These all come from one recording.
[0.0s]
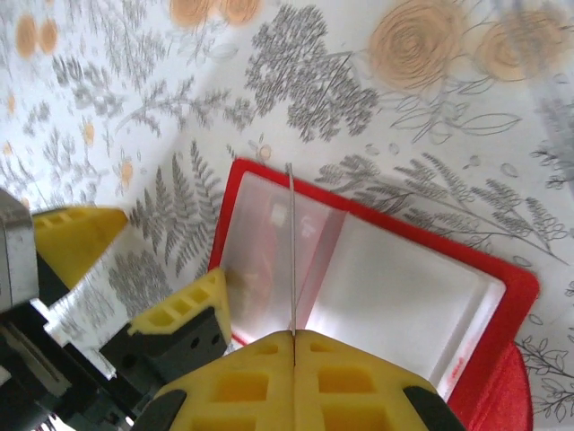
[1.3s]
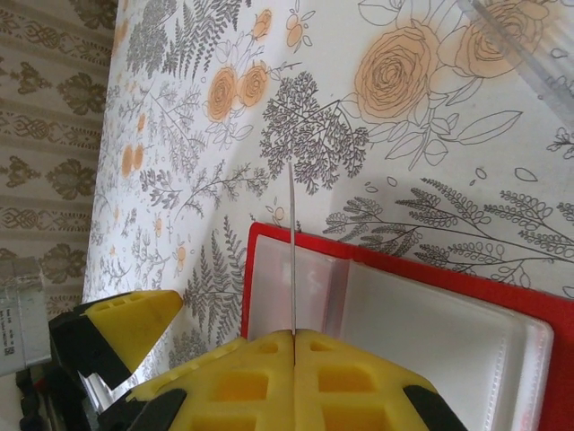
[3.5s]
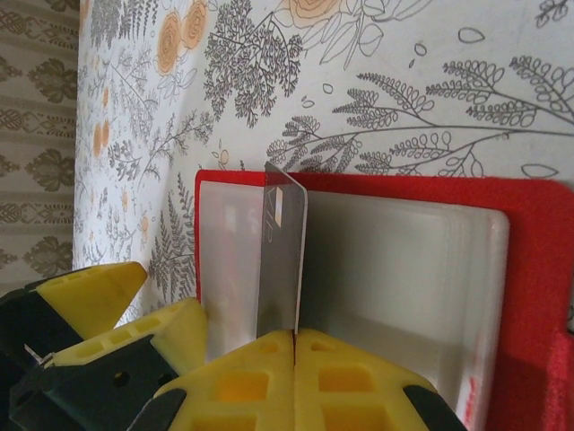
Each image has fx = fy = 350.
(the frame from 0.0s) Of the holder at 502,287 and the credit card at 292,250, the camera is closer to the holder.
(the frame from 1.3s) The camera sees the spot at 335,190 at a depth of 167 millimetres.
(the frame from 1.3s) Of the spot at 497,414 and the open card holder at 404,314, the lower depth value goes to the spot at 497,414.
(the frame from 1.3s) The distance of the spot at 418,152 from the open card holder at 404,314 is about 63 millimetres.
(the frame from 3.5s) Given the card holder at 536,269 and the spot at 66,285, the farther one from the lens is the spot at 66,285.
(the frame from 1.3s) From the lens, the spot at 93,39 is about 573 millimetres away.
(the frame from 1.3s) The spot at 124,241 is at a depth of 400 millimetres.
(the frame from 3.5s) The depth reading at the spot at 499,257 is 74 millimetres.
